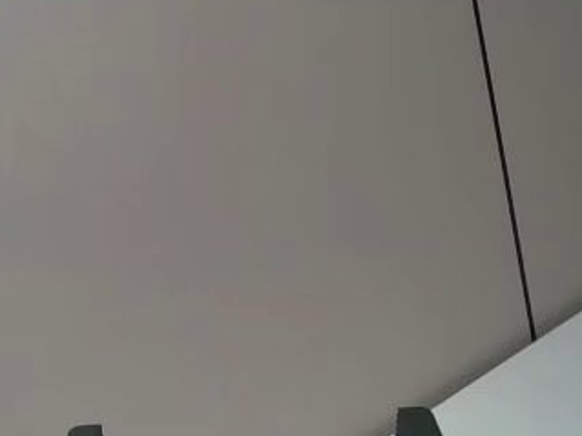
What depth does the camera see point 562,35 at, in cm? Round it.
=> Close to 51 cm.
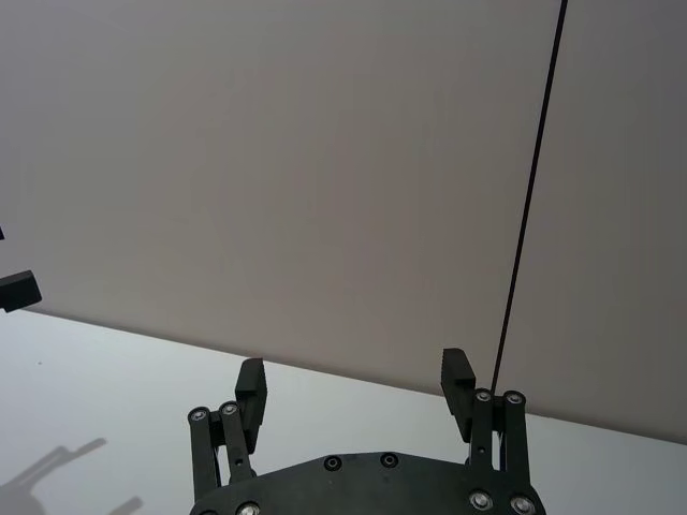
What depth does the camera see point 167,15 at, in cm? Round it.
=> Close to 38 cm.
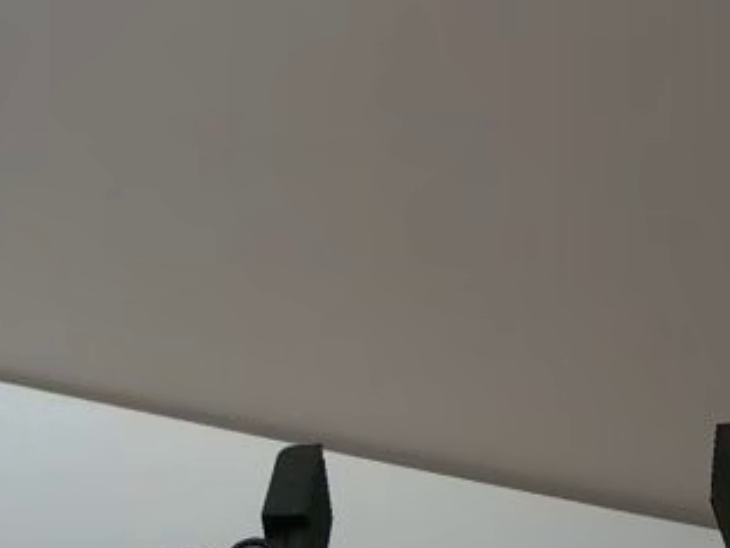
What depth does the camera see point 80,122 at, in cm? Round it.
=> Close to 49 cm.
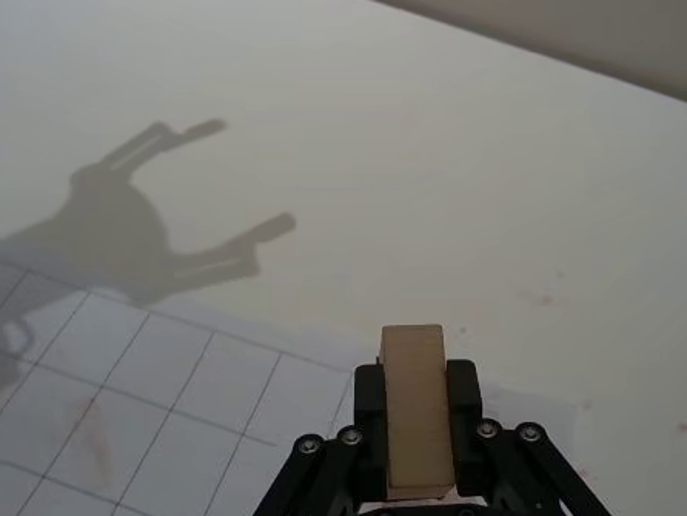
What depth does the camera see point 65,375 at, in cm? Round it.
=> Close to 27 cm.
